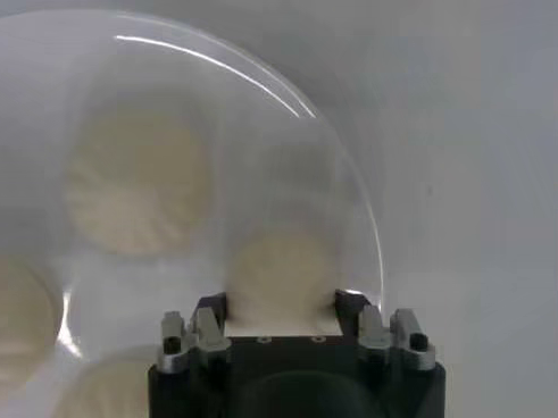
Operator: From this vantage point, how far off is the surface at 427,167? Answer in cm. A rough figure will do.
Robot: ~27cm
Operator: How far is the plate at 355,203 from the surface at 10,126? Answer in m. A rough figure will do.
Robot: ~0.20m
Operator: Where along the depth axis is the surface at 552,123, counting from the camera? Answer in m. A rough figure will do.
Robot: ~0.30m
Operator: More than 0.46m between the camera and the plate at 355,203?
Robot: no
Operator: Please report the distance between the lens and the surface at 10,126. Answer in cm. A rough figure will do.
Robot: ~19cm
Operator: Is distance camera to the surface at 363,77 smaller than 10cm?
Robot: no
